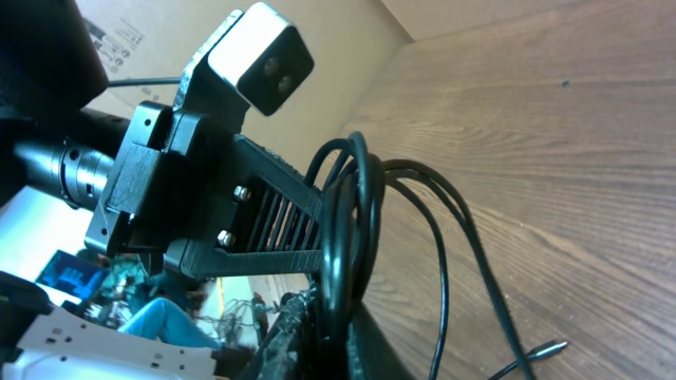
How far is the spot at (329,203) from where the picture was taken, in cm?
It's about 9.4 centimetres away.

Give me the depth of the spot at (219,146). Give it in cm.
Close to 14.9 centimetres.

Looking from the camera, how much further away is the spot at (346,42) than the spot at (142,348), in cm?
Around 57.1 centimetres deeper.

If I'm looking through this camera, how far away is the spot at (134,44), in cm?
Roughly 77.3 centimetres.

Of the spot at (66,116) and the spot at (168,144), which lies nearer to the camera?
The spot at (168,144) is nearer the lens.

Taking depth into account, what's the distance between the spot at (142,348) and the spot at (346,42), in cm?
My estimate is 85.7 centimetres.

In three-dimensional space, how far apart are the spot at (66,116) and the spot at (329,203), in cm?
Roughly 15.7 centimetres in a straight line.

